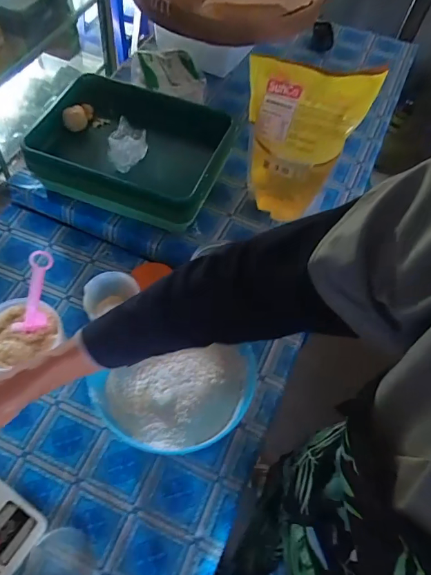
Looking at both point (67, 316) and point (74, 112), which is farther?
point (74, 112)

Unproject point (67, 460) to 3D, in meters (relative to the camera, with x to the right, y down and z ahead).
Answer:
(-0.235, 0.273, 0.559)

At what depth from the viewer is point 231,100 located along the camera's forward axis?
1.060 metres

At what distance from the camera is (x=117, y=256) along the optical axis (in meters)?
0.794

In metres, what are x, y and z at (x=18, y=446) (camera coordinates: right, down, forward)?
(-0.315, 0.254, 0.560)

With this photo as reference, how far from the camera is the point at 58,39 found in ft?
5.070

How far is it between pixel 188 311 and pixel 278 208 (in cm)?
50.8

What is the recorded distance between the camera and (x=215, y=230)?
81.0 centimetres

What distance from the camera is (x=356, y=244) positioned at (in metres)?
0.278

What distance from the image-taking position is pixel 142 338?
40.7 cm

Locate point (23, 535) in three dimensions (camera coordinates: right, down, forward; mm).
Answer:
(-270, 348, 476)

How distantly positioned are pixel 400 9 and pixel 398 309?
234.6 centimetres

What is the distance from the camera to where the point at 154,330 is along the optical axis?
404 millimetres

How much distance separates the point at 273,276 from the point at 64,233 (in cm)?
59.5

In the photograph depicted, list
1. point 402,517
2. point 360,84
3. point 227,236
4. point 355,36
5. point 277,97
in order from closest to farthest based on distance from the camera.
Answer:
point 402,517 → point 360,84 → point 277,97 → point 227,236 → point 355,36

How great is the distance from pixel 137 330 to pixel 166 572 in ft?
1.199

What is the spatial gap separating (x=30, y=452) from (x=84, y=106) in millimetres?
693

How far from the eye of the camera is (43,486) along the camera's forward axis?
533 mm

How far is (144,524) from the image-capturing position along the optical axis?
520 mm

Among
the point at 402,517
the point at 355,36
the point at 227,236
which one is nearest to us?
the point at 402,517

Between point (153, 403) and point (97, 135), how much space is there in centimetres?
58.8

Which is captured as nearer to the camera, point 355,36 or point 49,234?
point 49,234
